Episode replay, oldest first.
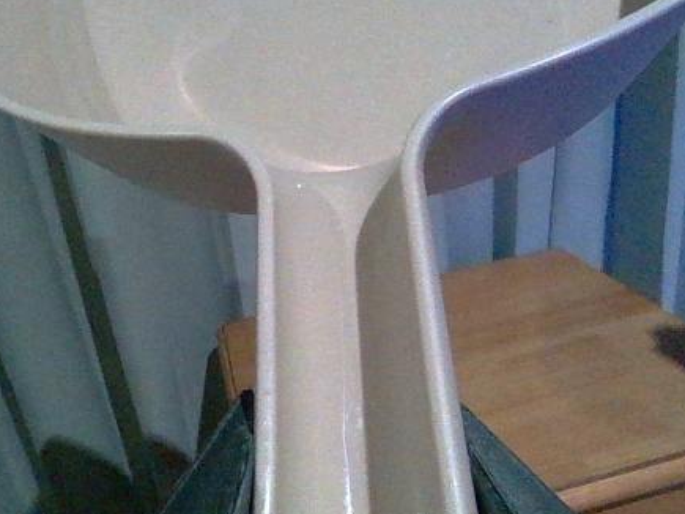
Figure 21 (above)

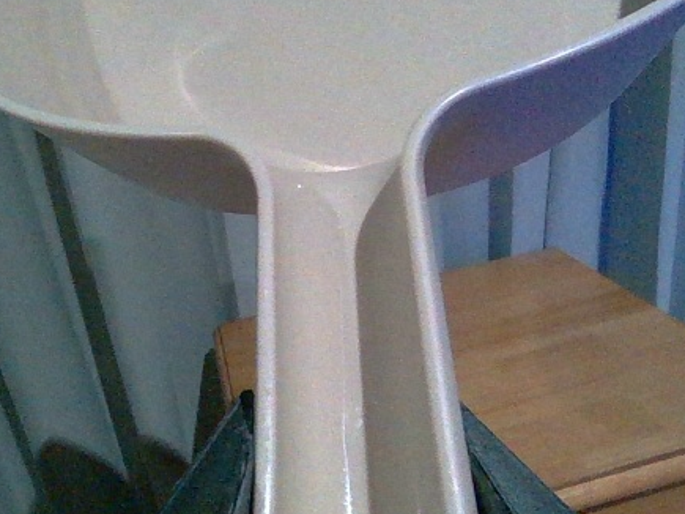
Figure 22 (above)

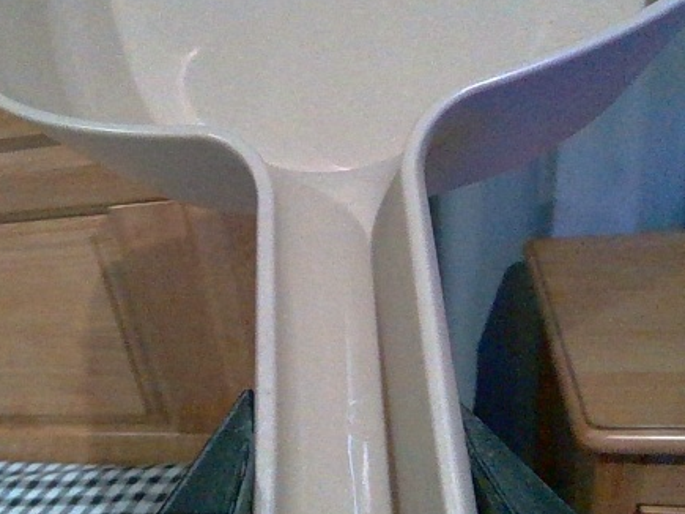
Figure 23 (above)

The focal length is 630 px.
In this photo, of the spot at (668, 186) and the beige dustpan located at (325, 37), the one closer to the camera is the beige dustpan located at (325, 37).
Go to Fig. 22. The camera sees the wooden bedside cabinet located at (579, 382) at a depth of 613 millimetres.
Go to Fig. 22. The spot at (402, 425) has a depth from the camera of 85 millimetres.
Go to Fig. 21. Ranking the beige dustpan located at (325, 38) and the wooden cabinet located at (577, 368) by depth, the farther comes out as the wooden cabinet.
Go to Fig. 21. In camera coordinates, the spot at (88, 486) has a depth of 809 millimetres.
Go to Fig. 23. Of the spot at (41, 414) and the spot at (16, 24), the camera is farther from the spot at (41, 414).
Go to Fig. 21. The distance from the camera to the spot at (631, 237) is 928 millimetres.
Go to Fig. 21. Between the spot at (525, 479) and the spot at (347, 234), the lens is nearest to the spot at (525, 479).
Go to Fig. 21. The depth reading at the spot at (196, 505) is 72 millimetres.
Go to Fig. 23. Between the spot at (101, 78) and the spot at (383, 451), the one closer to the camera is the spot at (383, 451).
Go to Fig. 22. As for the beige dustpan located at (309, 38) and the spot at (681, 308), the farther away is the spot at (681, 308).
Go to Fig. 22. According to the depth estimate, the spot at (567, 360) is 652 millimetres from the camera.
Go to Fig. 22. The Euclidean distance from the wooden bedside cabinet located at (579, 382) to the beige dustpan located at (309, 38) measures 514 millimetres.
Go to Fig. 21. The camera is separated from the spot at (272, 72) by 193 millimetres.
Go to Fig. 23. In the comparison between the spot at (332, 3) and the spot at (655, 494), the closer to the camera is the spot at (332, 3).
